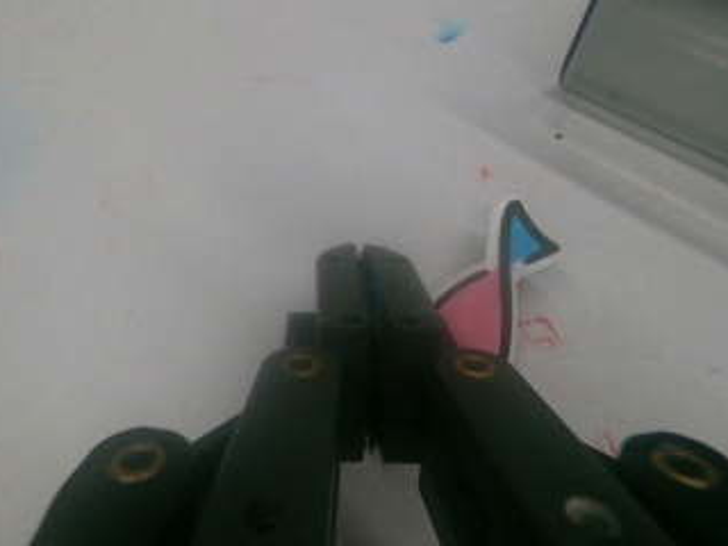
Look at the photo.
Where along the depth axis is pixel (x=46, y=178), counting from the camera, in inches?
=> 5.0 inches
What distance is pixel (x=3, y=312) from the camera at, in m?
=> 0.107 metres
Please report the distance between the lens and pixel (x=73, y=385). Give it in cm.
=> 10.0 centimetres
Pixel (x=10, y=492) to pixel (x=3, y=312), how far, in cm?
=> 4.1 centimetres
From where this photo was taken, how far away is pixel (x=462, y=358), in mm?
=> 75 millimetres
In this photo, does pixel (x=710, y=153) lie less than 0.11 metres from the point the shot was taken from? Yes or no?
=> no
